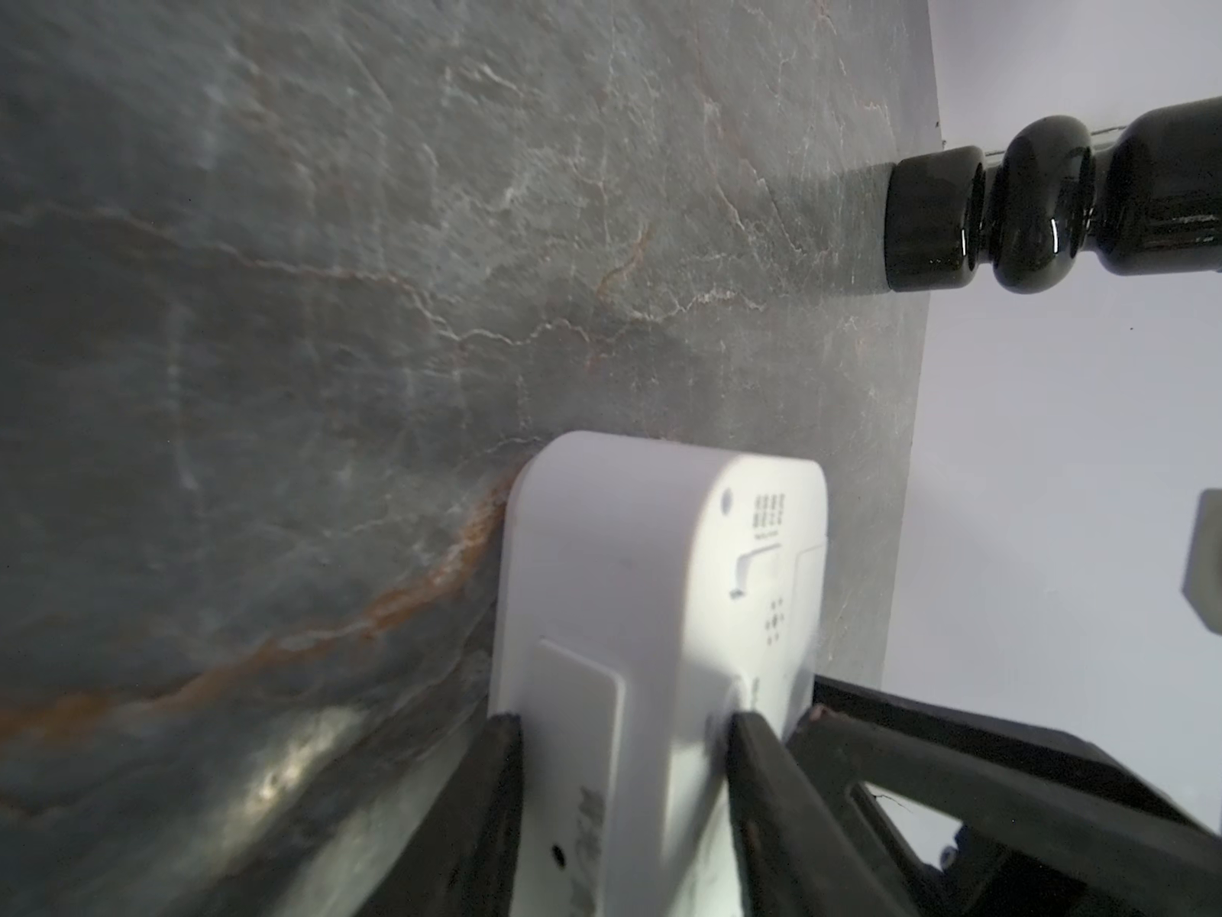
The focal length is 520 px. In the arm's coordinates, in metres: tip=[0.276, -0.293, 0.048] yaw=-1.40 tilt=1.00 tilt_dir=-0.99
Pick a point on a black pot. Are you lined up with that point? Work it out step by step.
Black pot: at (1159, 202)
Going straight down, the gripper lands at: (613, 744)
Offset right in the image ≈ 0.357 m
Offset up in the image ≈ 0.156 m
Image right, in the arm's axes = (cos(yaw), sin(yaw)) = (cos(-1.40), sin(-1.40)) = (0.170, -0.985)
Image up, in the arm's axes = (-sin(yaw), cos(yaw)) = (0.985, 0.170)
Move = offset right × image right + offset up × image up = 0.357 × (0.170, -0.985) + 0.156 × (0.985, 0.170) = (0.214, -0.325) m
Goal = tip + move = (0.276, -0.293) + (0.214, -0.325) = (0.490, -0.618) m
Length of the move = √(0.214² + (-0.325)²) = 0.389 m
Lined up (within 0.02 m)? 0.389 ≥ 0.02, so no
